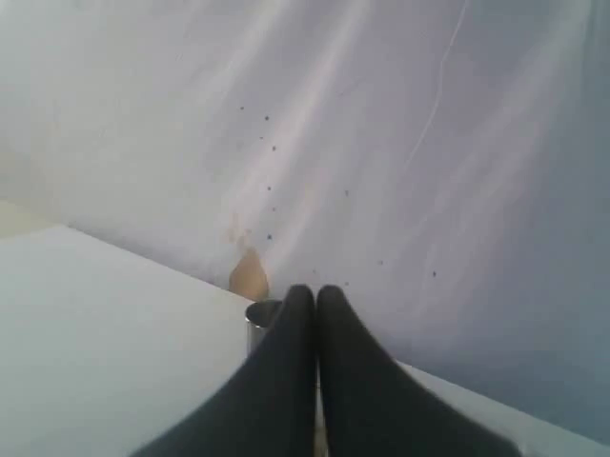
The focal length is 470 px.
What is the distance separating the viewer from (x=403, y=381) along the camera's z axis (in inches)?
3.02

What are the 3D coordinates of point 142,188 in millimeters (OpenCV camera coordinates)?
(-393, -51, 1148)

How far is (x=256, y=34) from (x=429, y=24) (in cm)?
33.8

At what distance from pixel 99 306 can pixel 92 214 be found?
0.402 metres

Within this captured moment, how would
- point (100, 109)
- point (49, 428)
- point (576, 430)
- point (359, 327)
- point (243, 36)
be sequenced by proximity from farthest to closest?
point (100, 109)
point (243, 36)
point (576, 430)
point (49, 428)
point (359, 327)

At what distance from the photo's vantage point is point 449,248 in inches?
31.18

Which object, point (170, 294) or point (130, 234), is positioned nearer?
point (170, 294)

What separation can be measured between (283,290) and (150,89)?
546 millimetres

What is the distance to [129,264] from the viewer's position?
1.137 metres

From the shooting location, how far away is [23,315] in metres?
0.872

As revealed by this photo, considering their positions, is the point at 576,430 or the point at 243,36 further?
the point at 243,36

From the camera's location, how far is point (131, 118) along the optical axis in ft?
3.680

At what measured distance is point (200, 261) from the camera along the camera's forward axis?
1100 mm

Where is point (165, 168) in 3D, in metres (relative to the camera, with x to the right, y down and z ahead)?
(-0.324, -0.093, 1.101)

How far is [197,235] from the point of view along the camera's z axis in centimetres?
109.1

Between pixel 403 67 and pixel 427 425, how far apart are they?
771 millimetres

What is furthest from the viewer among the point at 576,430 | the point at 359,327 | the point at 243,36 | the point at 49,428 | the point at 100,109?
the point at 100,109

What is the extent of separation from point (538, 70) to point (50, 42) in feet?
3.730

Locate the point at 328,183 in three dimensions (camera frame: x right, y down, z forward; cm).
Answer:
(4.6, -4.9, 88.9)

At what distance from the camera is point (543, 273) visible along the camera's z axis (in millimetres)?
726

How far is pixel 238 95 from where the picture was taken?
961 millimetres

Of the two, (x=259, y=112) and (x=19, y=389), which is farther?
(x=259, y=112)

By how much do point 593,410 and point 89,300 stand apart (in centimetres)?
91.4
